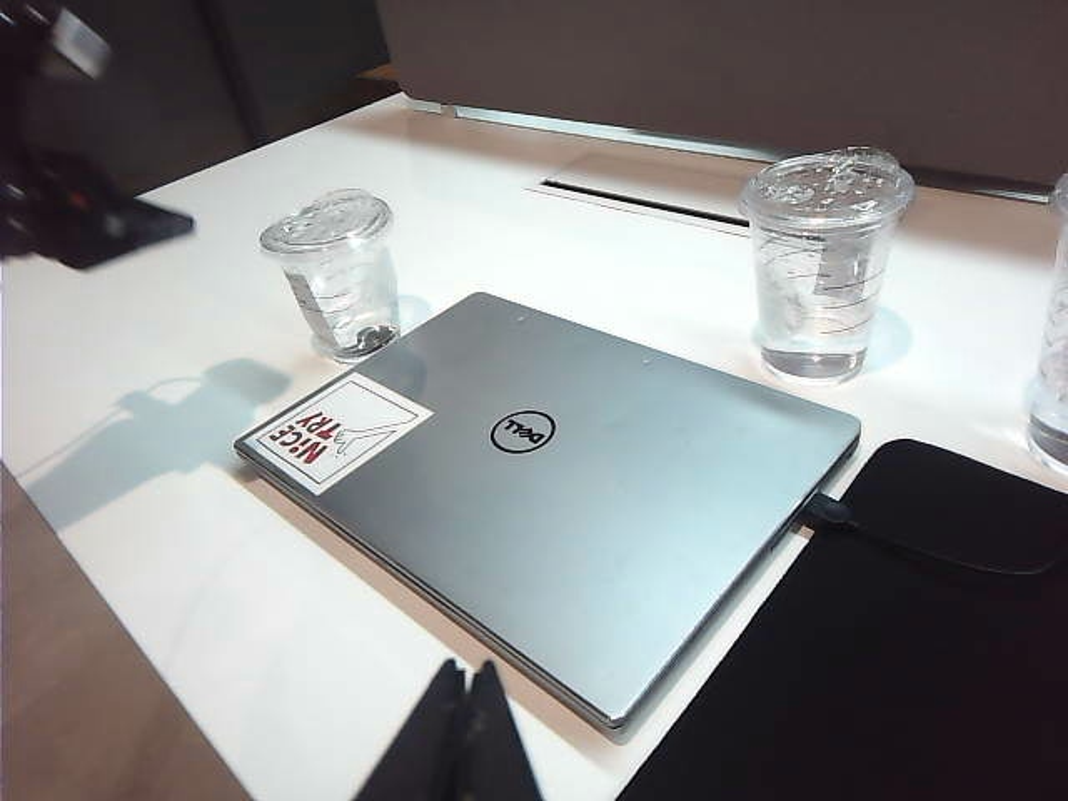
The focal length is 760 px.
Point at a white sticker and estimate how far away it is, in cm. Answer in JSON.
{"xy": [351, 421], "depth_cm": 49.9}
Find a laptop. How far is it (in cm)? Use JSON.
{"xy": [569, 483], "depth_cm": 42.2}
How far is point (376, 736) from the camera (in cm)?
33.7
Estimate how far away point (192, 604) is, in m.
0.415
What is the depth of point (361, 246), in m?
0.539
